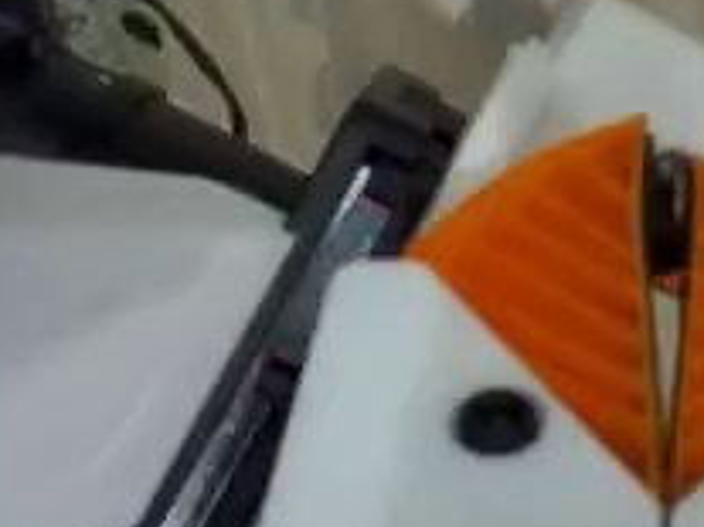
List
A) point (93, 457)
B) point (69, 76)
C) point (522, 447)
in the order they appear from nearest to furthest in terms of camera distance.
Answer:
point (522, 447), point (93, 457), point (69, 76)

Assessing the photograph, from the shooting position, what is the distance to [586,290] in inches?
6.43

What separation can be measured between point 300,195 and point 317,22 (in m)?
0.19

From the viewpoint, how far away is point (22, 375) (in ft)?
0.58

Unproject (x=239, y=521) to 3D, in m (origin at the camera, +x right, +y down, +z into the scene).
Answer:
(-0.018, 0.043, 0.227)

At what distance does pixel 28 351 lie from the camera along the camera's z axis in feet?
0.58

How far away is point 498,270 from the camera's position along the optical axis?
167mm

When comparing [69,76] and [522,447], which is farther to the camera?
[69,76]

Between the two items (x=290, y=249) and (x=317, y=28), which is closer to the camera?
(x=290, y=249)

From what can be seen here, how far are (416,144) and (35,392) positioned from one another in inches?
2.63

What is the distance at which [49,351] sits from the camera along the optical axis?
0.18 metres

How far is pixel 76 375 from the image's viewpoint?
0.612 ft

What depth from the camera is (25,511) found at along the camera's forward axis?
7.62 inches

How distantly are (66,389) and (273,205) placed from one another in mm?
48

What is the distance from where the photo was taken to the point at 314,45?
1.302ft

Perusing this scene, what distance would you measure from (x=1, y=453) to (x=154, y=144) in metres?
0.06

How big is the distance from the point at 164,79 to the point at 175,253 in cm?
23.1

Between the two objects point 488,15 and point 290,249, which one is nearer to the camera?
point 290,249

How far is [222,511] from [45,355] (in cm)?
5.7

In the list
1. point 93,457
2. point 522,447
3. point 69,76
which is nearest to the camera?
point 522,447

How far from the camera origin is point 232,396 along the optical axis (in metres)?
0.21

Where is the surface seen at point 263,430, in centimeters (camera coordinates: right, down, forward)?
(-1.3, 2.7, 21.9)

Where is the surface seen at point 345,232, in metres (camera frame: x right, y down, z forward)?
(-0.001, -0.005, 0.207)
